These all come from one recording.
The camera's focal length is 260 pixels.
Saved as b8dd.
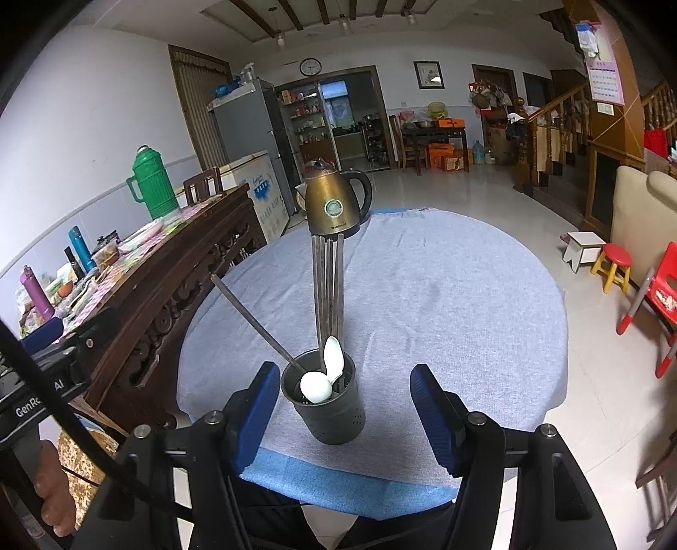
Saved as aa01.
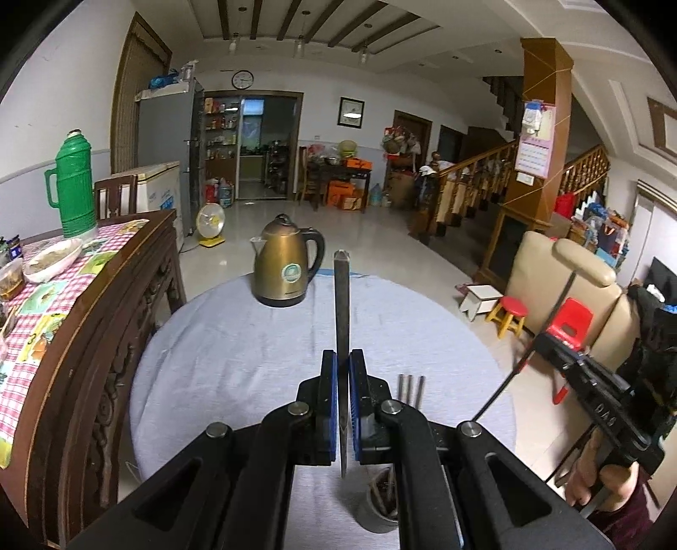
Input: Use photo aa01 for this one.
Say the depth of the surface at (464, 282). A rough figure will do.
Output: About 244cm
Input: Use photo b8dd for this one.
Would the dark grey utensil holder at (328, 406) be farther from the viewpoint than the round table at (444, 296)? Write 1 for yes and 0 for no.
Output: 0
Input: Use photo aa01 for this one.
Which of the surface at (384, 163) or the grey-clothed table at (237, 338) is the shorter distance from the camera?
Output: The grey-clothed table at (237, 338)
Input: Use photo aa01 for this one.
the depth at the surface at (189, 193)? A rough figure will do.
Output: About 235cm
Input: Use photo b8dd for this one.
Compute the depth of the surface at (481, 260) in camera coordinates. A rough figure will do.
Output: About 52cm
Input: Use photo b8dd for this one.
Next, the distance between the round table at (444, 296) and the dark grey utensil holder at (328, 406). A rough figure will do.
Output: About 32cm
